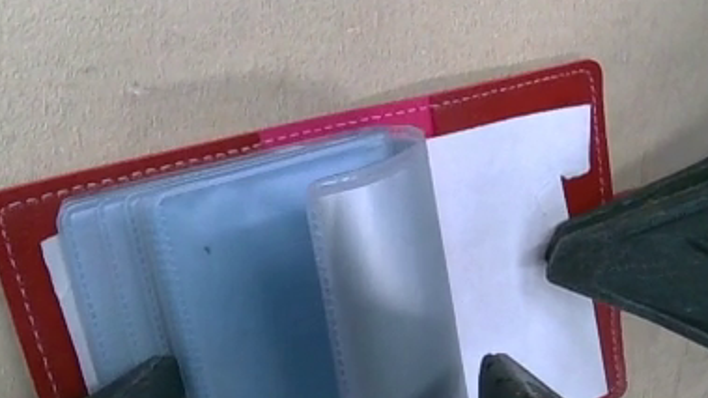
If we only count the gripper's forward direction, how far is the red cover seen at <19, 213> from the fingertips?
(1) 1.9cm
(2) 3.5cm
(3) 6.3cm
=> 1
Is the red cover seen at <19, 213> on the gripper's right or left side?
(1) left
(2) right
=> 1
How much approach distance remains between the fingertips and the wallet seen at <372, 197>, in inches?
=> 0.7in
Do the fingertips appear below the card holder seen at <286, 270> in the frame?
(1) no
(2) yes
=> 2
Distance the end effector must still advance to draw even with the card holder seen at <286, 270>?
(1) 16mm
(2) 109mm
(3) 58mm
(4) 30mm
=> 1
